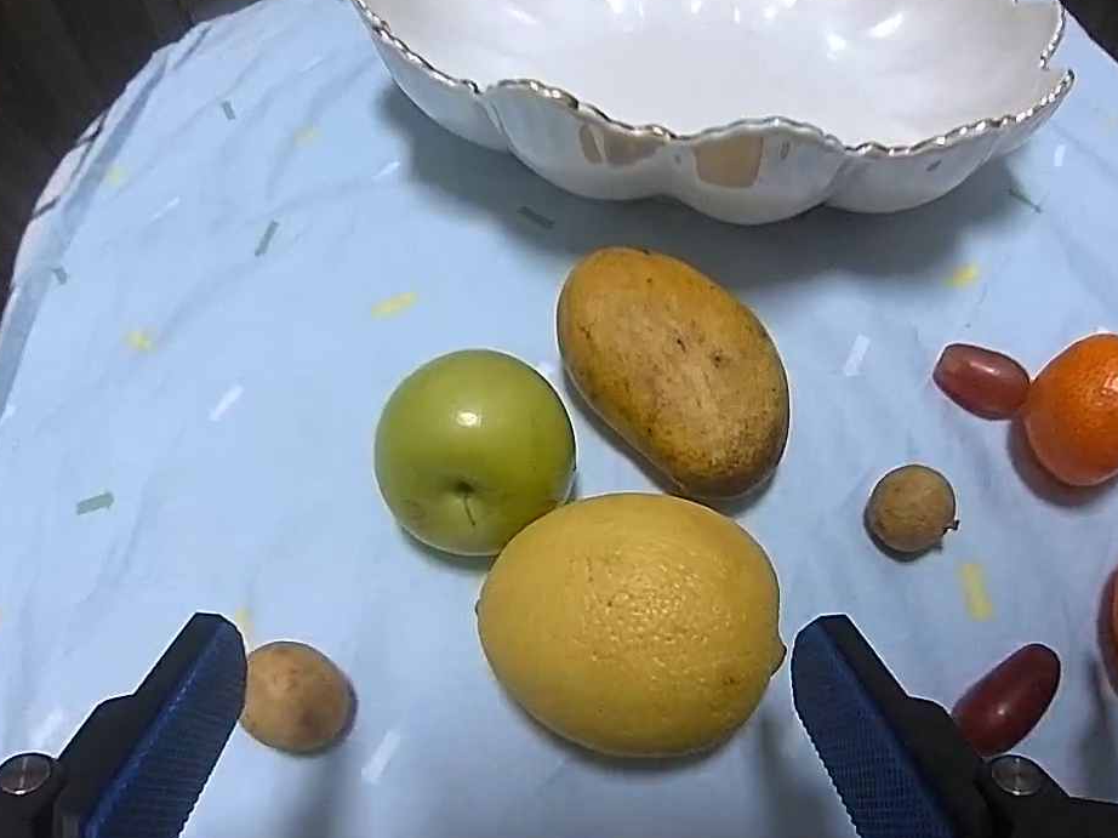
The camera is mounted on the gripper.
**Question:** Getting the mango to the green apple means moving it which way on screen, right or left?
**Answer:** Left.

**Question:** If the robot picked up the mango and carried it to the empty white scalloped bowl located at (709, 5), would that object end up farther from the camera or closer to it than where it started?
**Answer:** Farther.

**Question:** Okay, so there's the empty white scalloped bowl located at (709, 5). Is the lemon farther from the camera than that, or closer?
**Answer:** Closer.

